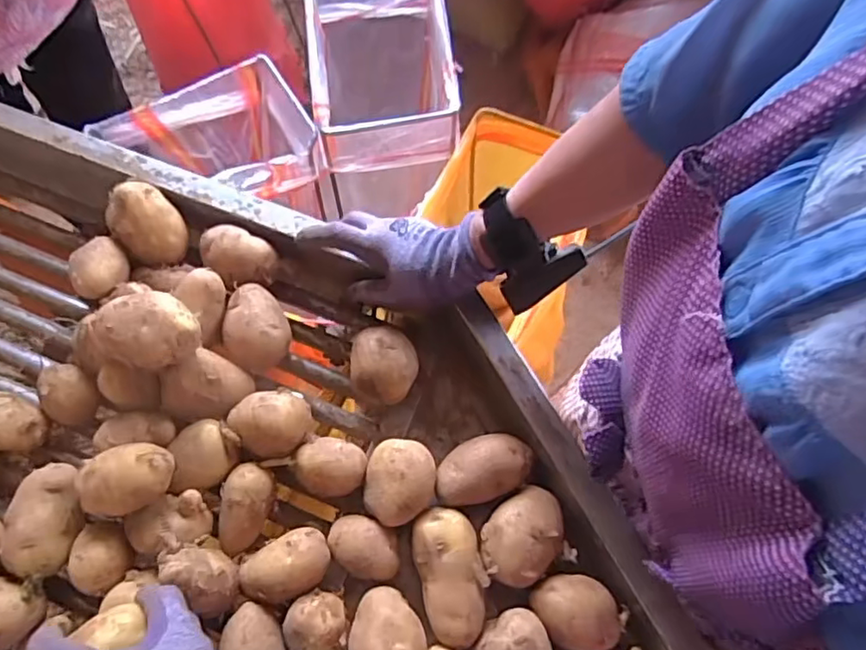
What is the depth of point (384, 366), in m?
0.493
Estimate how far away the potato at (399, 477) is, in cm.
48.0
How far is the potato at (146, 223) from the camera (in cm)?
54.8
